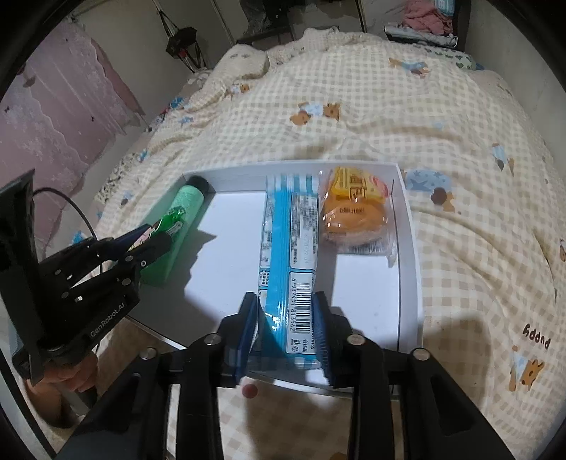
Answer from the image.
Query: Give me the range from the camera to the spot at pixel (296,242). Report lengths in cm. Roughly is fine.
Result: Roughly 13 cm from the viewpoint.
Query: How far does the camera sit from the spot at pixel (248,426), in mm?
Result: 99 mm or so.
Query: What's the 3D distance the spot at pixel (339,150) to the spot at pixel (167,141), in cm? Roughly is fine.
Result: It comes to 48 cm.
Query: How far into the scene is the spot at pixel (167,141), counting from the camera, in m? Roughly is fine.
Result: 0.48 m, roughly.
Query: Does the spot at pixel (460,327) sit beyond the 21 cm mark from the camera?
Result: no
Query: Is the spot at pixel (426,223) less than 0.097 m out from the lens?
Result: no
